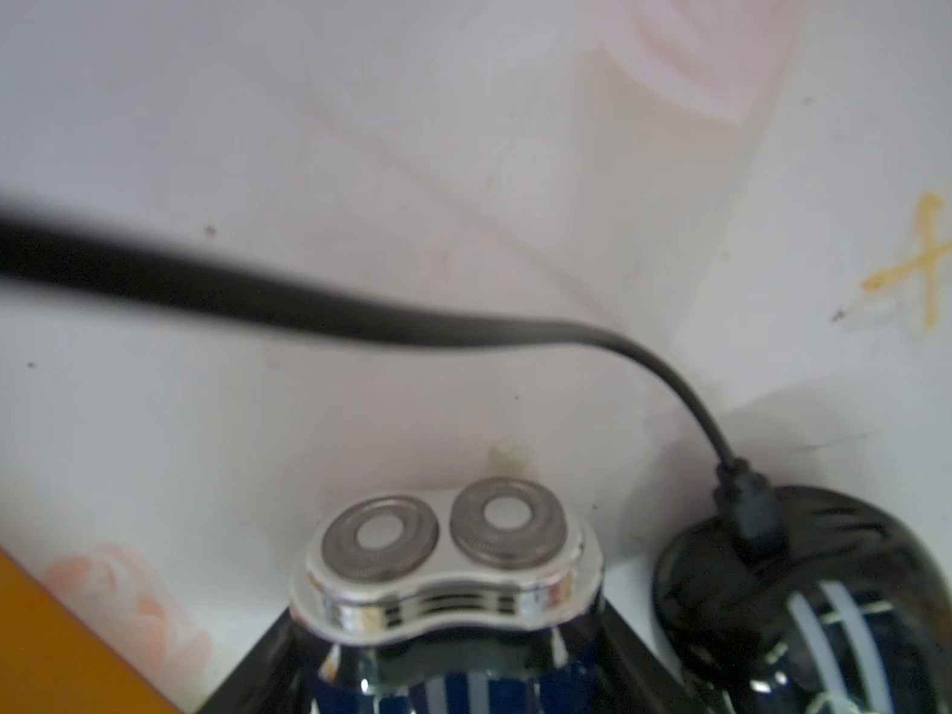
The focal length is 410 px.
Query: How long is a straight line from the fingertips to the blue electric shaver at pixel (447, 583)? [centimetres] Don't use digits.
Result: four centimetres
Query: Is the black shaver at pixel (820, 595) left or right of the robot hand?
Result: right
